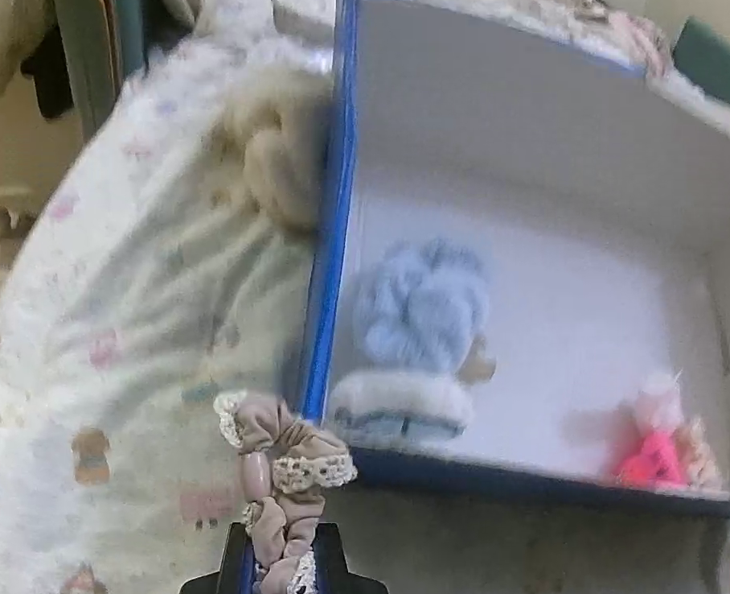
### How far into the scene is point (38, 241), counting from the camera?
28.6 cm

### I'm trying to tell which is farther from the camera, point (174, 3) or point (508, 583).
point (174, 3)

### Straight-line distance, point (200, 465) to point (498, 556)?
15.4 cm

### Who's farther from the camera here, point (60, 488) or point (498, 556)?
point (498, 556)

